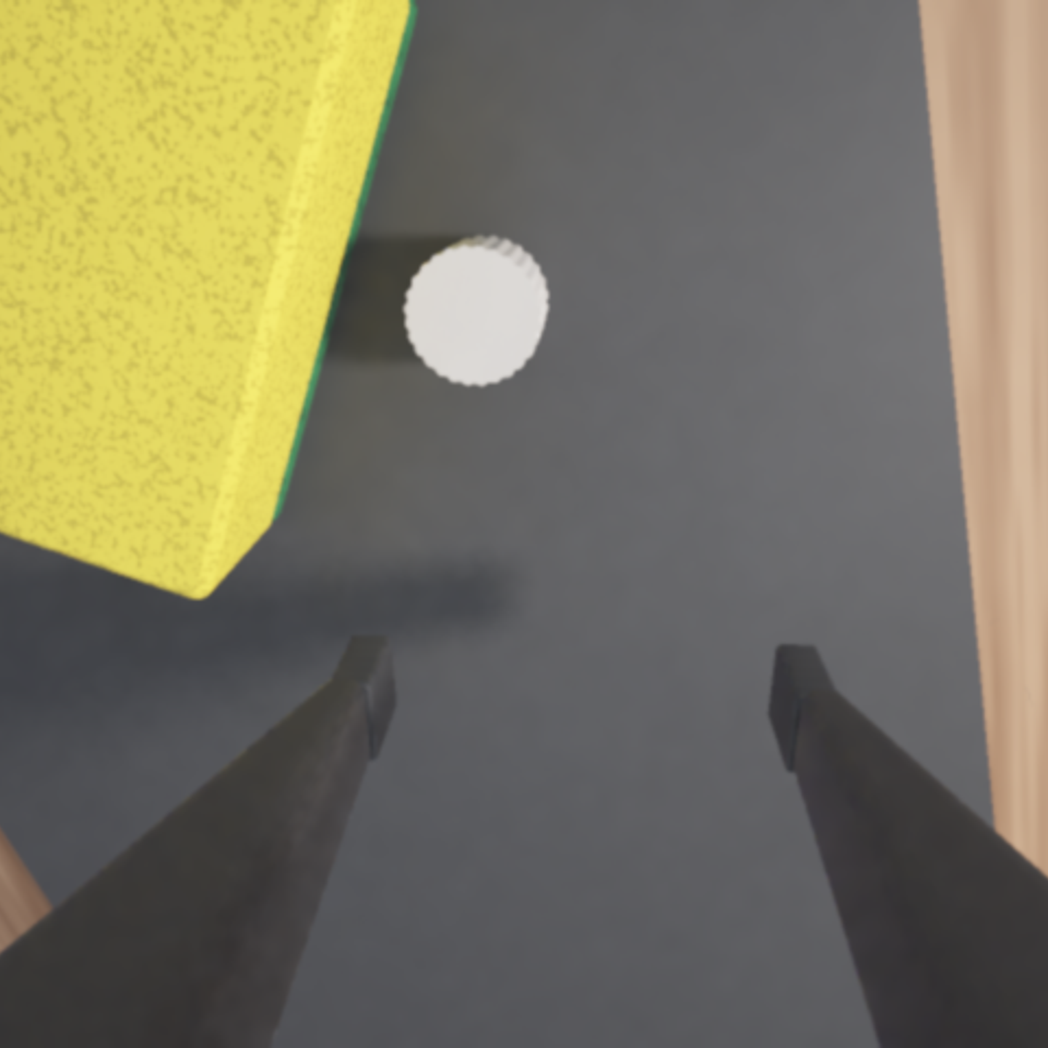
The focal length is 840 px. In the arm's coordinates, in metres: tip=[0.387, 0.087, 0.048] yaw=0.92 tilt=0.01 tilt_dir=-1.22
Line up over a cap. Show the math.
Cap: at (477, 311)
Where the gripper would land: (583, 561)
Offset right in the image: about -0.019 m
Offset up in the image: about 0.058 m
Image right, in the arm's axes = (cos(yaw), sin(yaw)) = (cos(0.92), sin(0.92)) = (0.606, 0.796)
Image up, in the arm's axes = (-sin(yaw), cos(yaw)) = (-0.796, 0.606)
Move = offset right * image right + offset up * image up = -0.019 * (0.606, 0.796) + 0.058 * (-0.796, 0.606) = (-0.058, 0.020) m
New position = tip + move = (0.387, 0.087) + (-0.058, 0.020) = (0.329, 0.107) m
Distance to move = sqrt((-0.058)^2 + 0.020^2) = 0.061 m
Lined up already (within 0.02 m)? 0.061 >= 0.02, so no
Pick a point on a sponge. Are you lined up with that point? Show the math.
Sponge: at (108, 258)
Where the gripper would land: (583, 561)
Offset right in the image: about -0.073 m
Offset up in the image: about 0.069 m
Image right, in the arm's axes = (cos(yaw), sin(yaw)) = (cos(0.92), sin(0.92)) = (0.606, 0.796)
Image up, in the arm's axes = (-sin(yaw), cos(yaw)) = (-0.796, 0.606)
Move = offset right * image right + offset up * image up = -0.073 * (0.606, 0.796) + 0.069 * (-0.796, 0.606) = (-0.099, -0.016) m
New position = tip + move = (0.387, 0.087) + (-0.099, -0.016) = (0.288, 0.071) m
Distance to move = sqrt((-0.099)^2 + (-0.016)^2) = 0.100 m
Lined up (within 0.02 m)? 0.100 >= 0.02, so no
